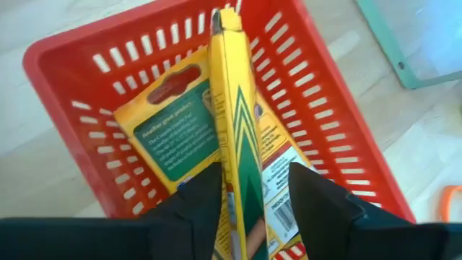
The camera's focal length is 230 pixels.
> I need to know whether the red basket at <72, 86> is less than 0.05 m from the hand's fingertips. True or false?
false
